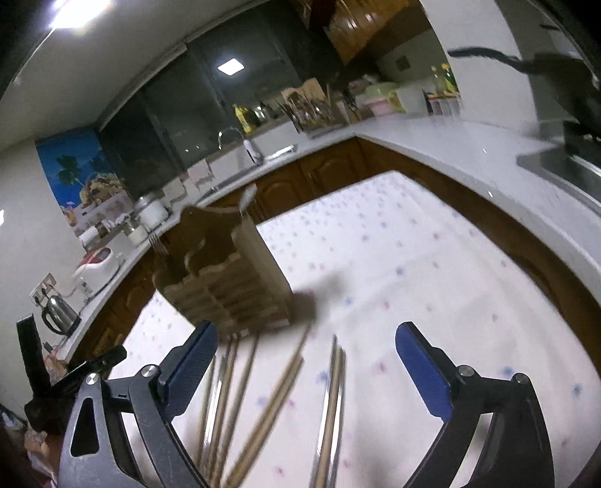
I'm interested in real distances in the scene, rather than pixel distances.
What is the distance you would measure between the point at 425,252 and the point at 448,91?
3.156 feet

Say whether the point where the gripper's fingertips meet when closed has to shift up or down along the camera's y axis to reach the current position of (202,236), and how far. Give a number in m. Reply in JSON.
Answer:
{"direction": "up", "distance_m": 0.065}

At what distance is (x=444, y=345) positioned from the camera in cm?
17.4

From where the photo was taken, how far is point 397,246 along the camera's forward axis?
12.36 inches

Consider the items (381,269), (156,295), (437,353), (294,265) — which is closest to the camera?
(437,353)

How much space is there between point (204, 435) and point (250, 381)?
9.5 centimetres

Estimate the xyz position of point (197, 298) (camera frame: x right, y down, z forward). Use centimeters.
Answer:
(-13.6, 5.1, 26.6)

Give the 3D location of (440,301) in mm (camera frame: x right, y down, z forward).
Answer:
(142, 46, 212)

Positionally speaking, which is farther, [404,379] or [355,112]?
[355,112]

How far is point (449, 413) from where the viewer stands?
1.98 inches

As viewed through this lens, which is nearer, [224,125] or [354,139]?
[354,139]

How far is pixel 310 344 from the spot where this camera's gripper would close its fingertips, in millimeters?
136

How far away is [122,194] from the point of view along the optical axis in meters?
1.756

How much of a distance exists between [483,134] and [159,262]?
732mm

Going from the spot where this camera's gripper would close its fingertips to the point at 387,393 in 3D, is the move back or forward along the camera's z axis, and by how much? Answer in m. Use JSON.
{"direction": "forward", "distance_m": 0.037}

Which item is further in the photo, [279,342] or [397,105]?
[397,105]

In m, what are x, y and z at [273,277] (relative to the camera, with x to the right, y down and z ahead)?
(-0.040, 0.024, 0.286)

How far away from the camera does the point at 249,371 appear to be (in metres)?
0.251

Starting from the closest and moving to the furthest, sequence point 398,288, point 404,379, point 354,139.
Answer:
point 404,379
point 398,288
point 354,139

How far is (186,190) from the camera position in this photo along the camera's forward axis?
1.792 meters

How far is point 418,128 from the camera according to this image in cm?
63.5

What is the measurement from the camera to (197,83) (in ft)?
4.689

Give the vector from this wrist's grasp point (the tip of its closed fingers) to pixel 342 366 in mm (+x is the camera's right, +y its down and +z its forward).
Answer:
(35, 71, 81)

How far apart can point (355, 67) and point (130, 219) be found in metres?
2.138

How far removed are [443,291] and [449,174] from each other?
260 mm

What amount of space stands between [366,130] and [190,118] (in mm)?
1598

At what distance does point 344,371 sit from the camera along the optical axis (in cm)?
20.5
